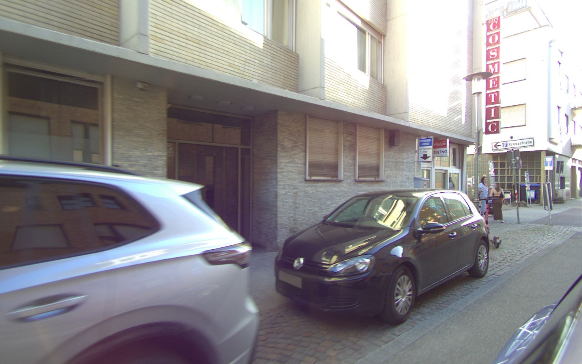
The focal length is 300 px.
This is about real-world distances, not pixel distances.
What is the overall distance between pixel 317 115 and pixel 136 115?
4.24 m

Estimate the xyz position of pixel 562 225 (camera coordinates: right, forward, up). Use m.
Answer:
(9.52, 10.41, -1.55)

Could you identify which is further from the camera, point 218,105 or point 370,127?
point 370,127

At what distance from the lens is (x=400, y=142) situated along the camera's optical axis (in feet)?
31.3

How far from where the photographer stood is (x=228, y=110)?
6848 mm

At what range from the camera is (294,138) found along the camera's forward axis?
23.0ft

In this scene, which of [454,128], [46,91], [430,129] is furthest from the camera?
[454,128]

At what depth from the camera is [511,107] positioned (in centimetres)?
2165

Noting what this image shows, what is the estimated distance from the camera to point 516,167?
22.5 metres

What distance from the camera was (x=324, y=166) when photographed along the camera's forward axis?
305 inches

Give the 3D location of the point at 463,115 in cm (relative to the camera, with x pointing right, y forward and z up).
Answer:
(725, 1236, 248)

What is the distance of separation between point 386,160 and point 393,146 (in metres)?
0.56

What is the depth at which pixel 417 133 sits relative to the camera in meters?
9.68

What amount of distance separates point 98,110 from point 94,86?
427 millimetres

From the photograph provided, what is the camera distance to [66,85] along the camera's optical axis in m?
4.62

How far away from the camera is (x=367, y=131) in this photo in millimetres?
8764

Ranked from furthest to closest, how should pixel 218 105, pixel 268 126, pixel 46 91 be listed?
pixel 268 126, pixel 218 105, pixel 46 91

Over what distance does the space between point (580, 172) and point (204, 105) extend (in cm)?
3612

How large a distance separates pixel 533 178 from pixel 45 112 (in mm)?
24071

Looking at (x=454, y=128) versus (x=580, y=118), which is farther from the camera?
(x=580, y=118)

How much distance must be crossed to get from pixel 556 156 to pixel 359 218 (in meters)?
25.3

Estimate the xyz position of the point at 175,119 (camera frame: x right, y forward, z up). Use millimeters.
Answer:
(-3396, 9122, 1732)
